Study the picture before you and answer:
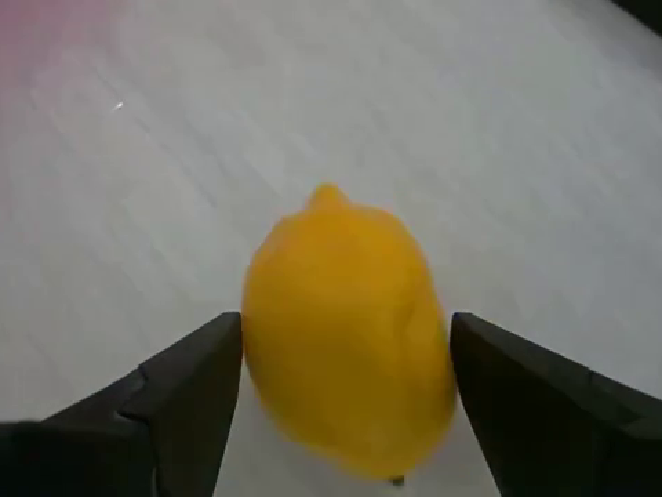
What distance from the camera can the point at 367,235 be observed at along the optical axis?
0.103 metres

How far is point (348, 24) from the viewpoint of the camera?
0.533ft

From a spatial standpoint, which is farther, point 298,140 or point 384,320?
point 298,140

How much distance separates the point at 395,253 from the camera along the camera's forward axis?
0.102 m

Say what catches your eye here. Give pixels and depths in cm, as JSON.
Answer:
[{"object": "yellow-orange fruit", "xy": [346, 347], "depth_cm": 9.6}]

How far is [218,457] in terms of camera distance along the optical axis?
86mm

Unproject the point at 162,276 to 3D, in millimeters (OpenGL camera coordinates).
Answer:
(-54, -9, -139)

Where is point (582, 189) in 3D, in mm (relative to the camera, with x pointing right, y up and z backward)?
(81, 19, -148)

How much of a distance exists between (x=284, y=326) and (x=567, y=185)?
0.107 metres

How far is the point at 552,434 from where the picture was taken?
7.1cm

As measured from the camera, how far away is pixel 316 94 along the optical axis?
155 millimetres

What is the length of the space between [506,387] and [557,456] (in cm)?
1.5

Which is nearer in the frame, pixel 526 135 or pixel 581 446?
pixel 581 446

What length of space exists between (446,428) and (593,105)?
12.1cm

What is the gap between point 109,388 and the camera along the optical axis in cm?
6.4

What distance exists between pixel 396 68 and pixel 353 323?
103 mm

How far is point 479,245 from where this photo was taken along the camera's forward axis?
0.143 metres
